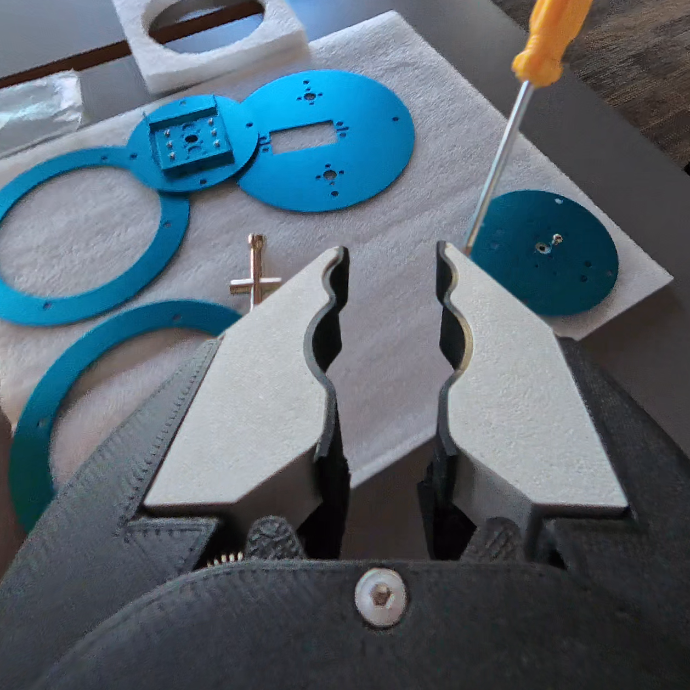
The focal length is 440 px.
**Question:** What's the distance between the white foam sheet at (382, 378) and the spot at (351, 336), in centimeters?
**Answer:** 2.6 centimeters

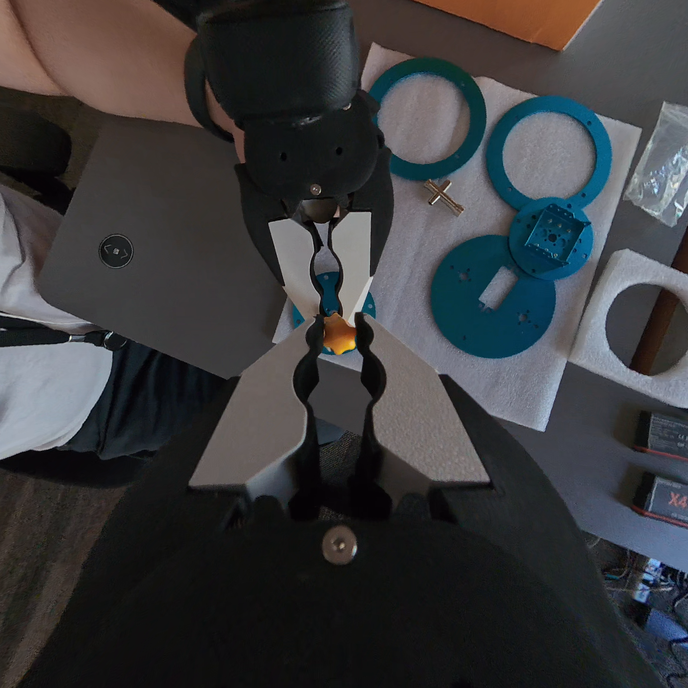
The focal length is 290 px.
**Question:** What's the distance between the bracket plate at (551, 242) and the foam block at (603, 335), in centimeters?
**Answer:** 10.1 centimeters

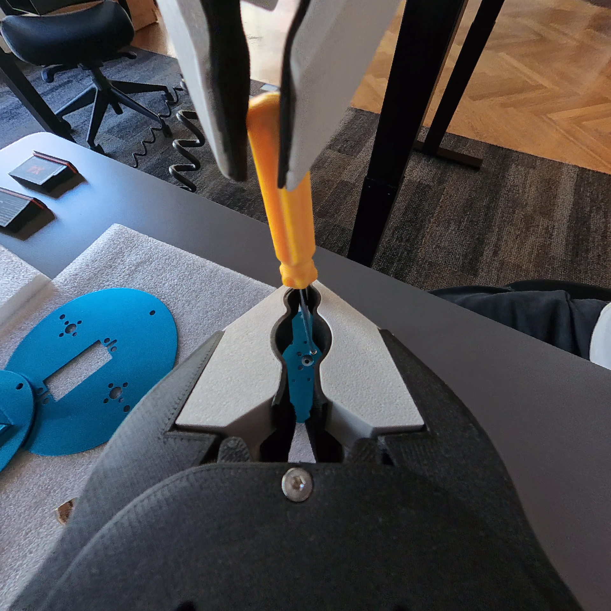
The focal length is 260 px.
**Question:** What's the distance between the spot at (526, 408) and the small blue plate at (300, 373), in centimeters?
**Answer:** 15.3 centimeters

